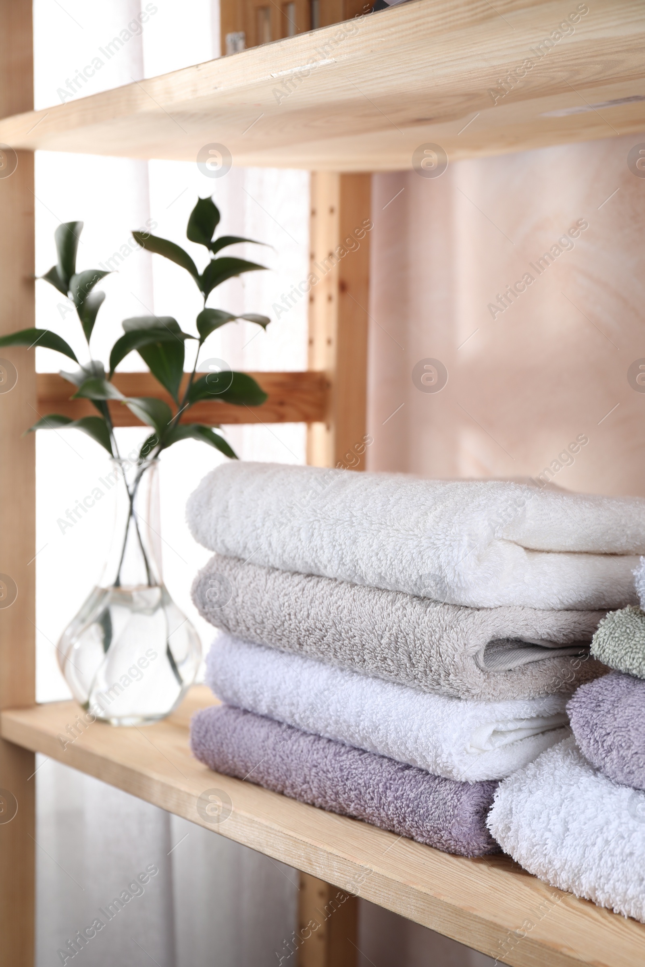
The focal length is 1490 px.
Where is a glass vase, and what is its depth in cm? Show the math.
Location: (130, 616)
Edges: (127, 724), (136, 463)
Size in the image = sqrt((136 - 127)^2 + (724 - 463)^2) = 261 px
Physical size ≈ 22.6 cm
Depth = focal length * physical size / size in the image = 1490 * 22.6 / 261 = 129.0 cm
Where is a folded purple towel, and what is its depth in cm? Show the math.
Location: (344, 781)
Edges: (190, 725), (498, 847)
Size in the image = sqrt((498 - 190)^2 + (847 - 725)^2) = 331 px
Physical size ≈ 24.0 cm
Depth = focal length * physical size / size in the image = 1490 * 24.0 / 331 = 108.0 cm
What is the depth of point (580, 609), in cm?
104.8
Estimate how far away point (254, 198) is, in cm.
151.3
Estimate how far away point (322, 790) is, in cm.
109.1
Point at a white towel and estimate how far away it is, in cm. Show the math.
Location: (387, 714)
Edges: (207, 670), (558, 740)
Size in the image = sqrt((558 - 207)^2 + (740 - 670)^2) = 358 px
Physical size ≈ 25.3 cm
Depth = focal length * physical size / size in the image = 1490 * 25.3 / 358 = 105.3 cm
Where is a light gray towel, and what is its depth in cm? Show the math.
Location: (401, 632)
Edges: (192, 595), (602, 670)
Size in the image = sqrt((602 - 192)^2 + (670 - 595)^2) = 417 px
Physical size ≈ 29.2 cm
Depth = focal length * physical size / size in the image = 1490 * 29.2 / 417 = 104.3 cm
